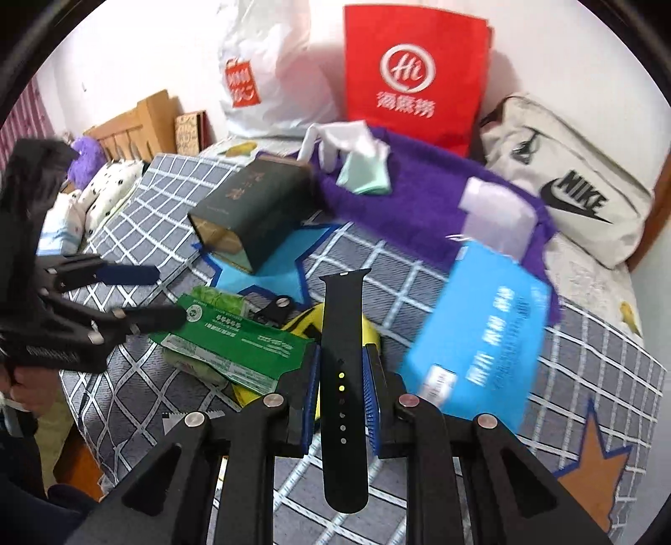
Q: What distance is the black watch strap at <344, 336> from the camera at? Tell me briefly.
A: Depth: 12.4 centimeters.
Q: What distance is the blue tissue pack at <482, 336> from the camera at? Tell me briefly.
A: Depth: 14.0 centimeters.
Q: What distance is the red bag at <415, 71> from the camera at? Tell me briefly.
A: Depth: 27.9 centimeters.
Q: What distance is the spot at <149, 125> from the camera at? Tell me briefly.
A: Depth: 60.0 centimeters.
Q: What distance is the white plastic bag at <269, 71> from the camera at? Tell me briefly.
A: Depth: 29.8 centimeters.
